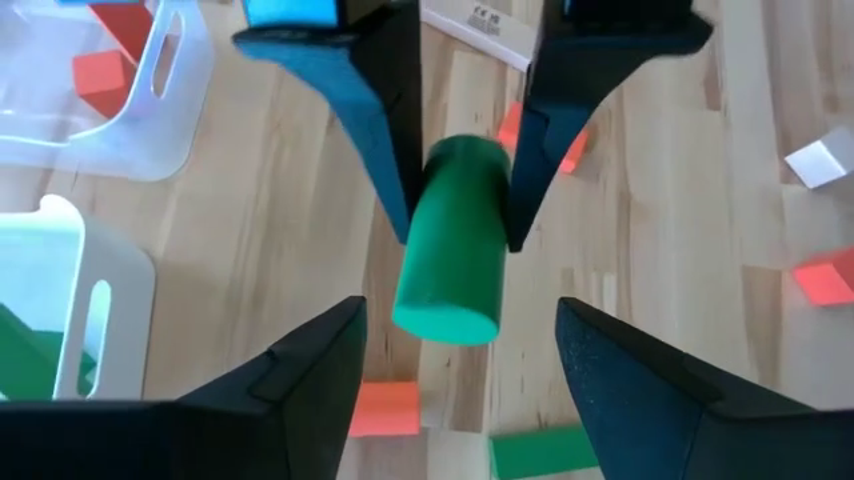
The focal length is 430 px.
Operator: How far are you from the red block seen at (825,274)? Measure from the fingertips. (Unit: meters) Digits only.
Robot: 0.318
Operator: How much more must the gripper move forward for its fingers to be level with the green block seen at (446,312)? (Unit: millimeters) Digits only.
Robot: 5
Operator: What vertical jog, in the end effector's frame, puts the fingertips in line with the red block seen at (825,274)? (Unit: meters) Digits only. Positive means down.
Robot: 0.064
